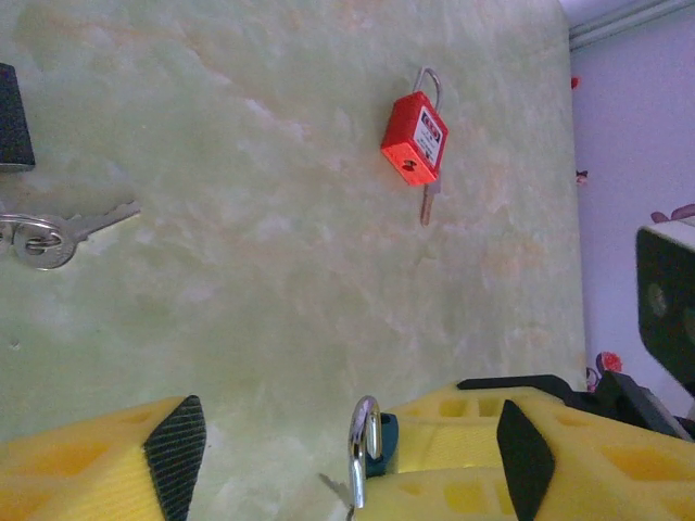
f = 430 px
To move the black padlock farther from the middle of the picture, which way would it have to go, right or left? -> left
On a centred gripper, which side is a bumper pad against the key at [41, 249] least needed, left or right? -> right
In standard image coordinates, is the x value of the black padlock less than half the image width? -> yes
